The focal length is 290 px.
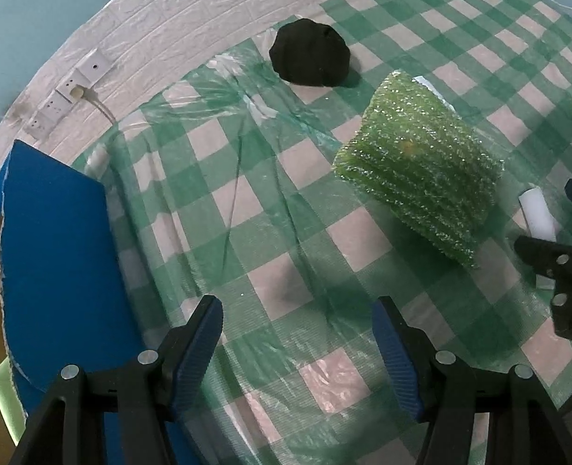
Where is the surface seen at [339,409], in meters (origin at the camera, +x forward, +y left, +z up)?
(0.144, -0.030, -0.105)

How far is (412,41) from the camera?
216 millimetres

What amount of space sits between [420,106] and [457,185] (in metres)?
0.05

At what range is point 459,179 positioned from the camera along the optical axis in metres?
0.14

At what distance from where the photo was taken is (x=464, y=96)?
19.2 centimetres

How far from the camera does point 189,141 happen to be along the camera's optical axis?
0.23 meters

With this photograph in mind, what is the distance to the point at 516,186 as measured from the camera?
15.9cm

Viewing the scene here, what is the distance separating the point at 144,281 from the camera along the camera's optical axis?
194 mm

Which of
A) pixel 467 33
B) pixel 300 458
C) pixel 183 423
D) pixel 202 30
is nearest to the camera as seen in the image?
pixel 300 458

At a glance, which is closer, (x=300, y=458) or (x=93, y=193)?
(x=300, y=458)

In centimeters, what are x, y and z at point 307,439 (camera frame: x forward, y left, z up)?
(13.9, -1.2, -12.4)

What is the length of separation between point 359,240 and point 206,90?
0.629 feet

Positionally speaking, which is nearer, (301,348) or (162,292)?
(301,348)

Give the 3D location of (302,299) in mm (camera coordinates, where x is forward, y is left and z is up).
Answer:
(174, -10, -41)

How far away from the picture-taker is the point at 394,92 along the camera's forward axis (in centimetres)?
13.6

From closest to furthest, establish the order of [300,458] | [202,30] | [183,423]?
[300,458] → [183,423] → [202,30]

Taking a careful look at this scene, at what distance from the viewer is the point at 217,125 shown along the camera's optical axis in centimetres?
22.9

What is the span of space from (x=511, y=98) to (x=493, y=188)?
12.0cm

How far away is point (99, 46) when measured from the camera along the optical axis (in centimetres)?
49.9

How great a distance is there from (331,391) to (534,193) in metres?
0.18

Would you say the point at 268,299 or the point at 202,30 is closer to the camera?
the point at 268,299

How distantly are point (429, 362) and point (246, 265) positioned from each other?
13.5 cm

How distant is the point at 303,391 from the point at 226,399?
1.84 inches
